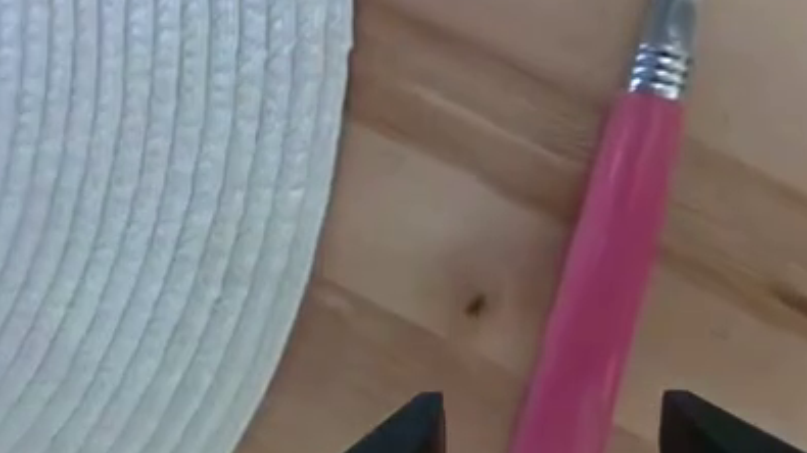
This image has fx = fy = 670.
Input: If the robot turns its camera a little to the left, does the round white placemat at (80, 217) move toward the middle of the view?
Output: yes
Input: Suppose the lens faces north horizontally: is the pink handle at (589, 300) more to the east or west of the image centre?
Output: east
